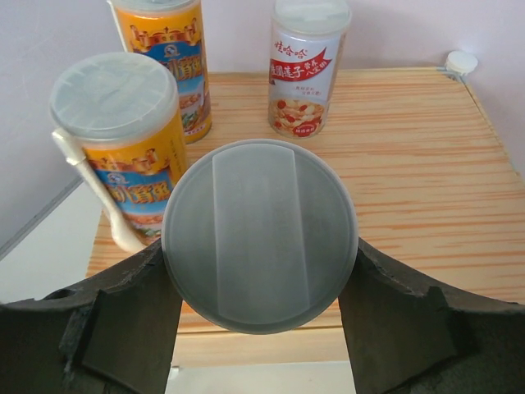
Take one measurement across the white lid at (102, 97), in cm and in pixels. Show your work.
Real size ~ 6.3 cm
Endpoints: (50, 105), (175, 88)
Size in pixels = sqrt((175 - 50)**2 + (105 - 88)**2) = 126 px
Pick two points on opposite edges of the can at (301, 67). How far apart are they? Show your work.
Real size ~ 5.9 cm
Endpoints: (270, 66), (336, 70)
Size in pixels = sqrt((336 - 270)**2 + (70 - 66)**2) = 66 px
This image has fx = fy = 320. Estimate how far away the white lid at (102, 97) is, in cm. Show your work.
Depth = focal length * real size / size in pixels = 320 * 6.3 / 126 = 16.0 cm
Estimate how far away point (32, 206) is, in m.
0.672
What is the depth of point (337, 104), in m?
0.372
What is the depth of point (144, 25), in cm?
22.8
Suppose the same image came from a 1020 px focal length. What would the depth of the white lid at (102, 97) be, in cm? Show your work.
Depth = focal length * real size / size in pixels = 1020 * 6.3 / 126 = 51.0 cm
